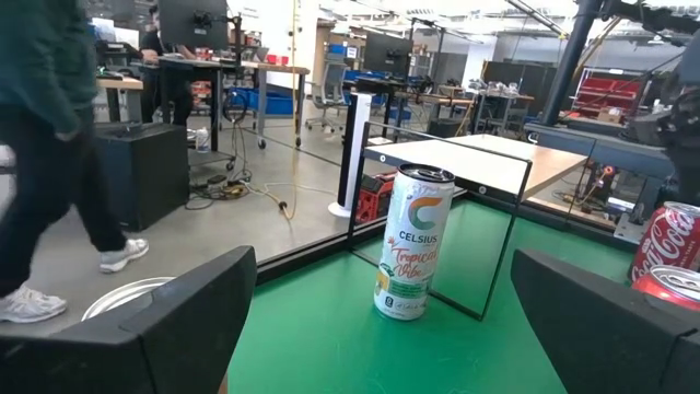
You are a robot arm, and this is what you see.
1. Would you say the point at (545, 81) lies more than 230 cm from where the camera is?
yep
2. For the log: distance between the point at (335, 37) and the point at (444, 251) in cm?
414 cm
3. Tell me how far into the scene the point at (444, 251) sits, measured from the camera. Answer in cm.
53 cm
4. Determine the distance from the point at (126, 55) to the point at (370, 186). Answer in cm.
191 cm
5. depth from camera for the point at (358, 117)
Answer in cm.
231 cm
6. In terms of depth, which comes first from the camera: the point at (370, 186) or the point at (430, 95)?
the point at (370, 186)
7. From where this photo was taken, how far away is the point at (335, 37) in cm?
415 cm
